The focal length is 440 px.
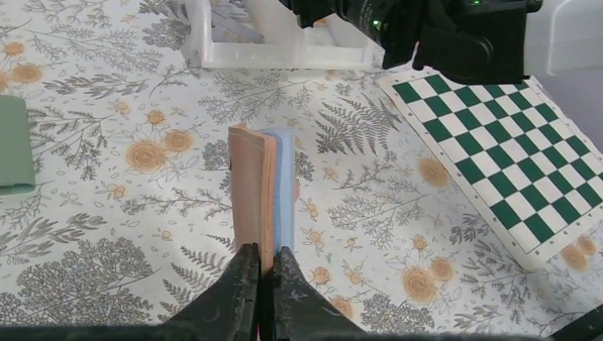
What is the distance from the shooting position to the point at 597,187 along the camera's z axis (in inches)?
27.68

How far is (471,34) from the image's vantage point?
0.33 meters

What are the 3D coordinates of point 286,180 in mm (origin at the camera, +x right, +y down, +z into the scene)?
(-5, 3, 132)

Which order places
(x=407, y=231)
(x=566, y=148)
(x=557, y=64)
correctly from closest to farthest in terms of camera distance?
(x=557, y=64) → (x=407, y=231) → (x=566, y=148)

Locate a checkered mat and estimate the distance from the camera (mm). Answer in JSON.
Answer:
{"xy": [508, 165], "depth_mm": 655}

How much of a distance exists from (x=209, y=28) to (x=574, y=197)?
22.59 inches

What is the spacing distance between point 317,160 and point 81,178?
0.864 ft

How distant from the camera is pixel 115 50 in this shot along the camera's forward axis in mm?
515

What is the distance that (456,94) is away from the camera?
2.334 feet

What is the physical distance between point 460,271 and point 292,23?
1.196 ft

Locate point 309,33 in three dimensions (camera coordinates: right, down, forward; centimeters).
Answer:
(1.1, -20.4, 66.7)

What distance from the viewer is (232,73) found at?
564mm

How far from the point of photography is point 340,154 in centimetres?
55.0

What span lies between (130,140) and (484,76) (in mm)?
340

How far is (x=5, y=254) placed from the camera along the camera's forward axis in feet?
1.13

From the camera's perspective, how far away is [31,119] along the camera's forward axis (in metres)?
0.42

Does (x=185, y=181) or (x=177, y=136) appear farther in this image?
(x=177, y=136)

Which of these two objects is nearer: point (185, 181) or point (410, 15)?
point (410, 15)
